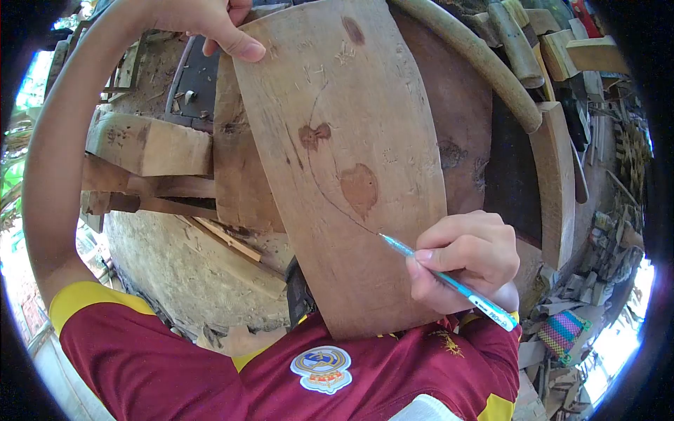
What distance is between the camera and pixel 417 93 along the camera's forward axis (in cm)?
13.7

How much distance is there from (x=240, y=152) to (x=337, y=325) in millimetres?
201

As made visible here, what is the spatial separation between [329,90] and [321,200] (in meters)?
0.086

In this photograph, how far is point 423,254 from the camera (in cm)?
14.4

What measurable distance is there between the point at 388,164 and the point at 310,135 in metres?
0.063

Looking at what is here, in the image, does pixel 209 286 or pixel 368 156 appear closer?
pixel 368 156

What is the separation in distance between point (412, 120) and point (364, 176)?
5.8 centimetres

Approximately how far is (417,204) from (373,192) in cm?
3.9

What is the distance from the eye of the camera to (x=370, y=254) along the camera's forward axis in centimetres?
18.4

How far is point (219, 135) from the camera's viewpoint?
164 mm

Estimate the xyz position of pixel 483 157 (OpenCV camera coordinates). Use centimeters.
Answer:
(14.4, -5.1, 16.0)

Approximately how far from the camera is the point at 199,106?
177 mm

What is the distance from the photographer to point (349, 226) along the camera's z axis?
17.6cm

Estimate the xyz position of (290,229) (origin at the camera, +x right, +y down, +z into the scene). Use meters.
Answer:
(-0.032, 0.015, 0.179)

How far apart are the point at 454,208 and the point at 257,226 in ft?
0.606

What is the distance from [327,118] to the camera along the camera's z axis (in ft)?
0.486

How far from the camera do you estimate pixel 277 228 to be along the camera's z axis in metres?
0.193

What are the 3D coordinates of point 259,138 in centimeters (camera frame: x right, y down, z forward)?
(-5.4, -5.6, 15.4)

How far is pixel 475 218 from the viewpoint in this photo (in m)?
0.131
